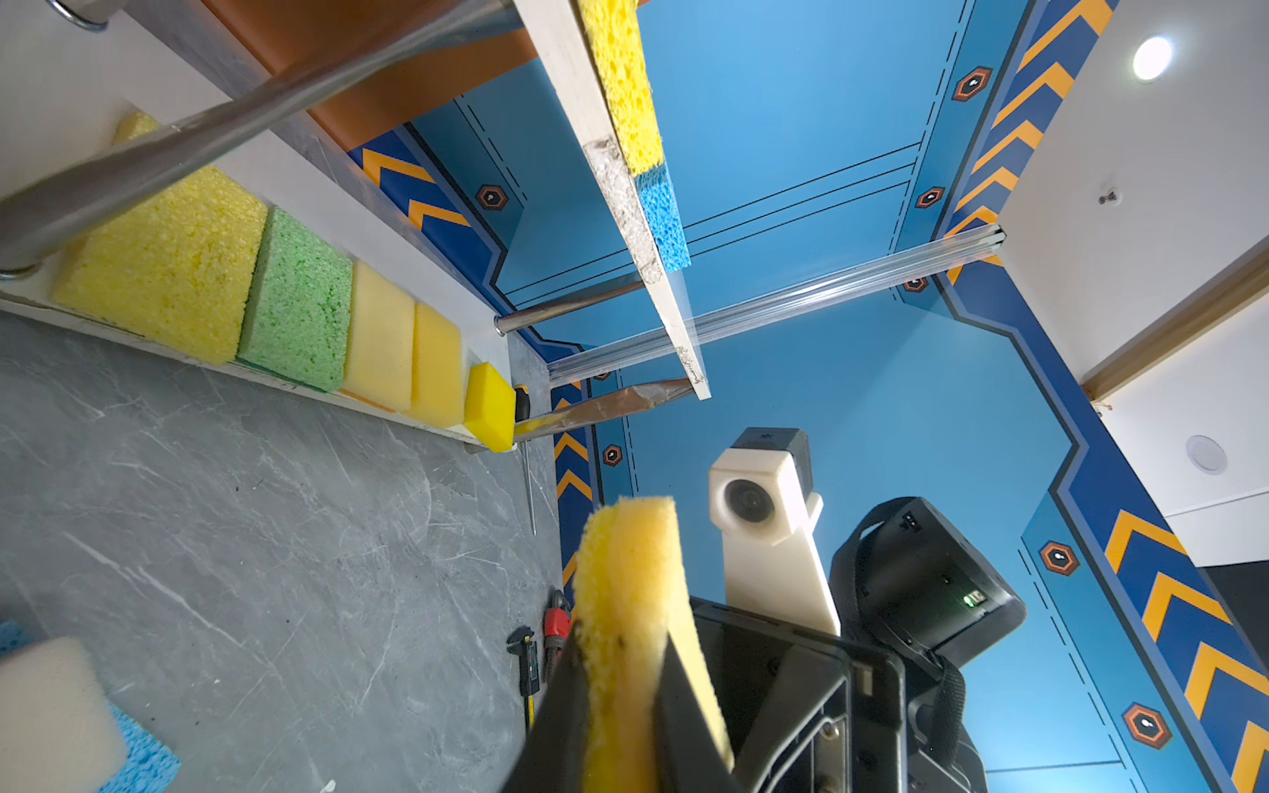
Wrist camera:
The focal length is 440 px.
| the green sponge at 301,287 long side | 4.5 inches |
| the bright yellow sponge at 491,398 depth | 21.5 inches |
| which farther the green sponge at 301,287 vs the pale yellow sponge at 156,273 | the green sponge |
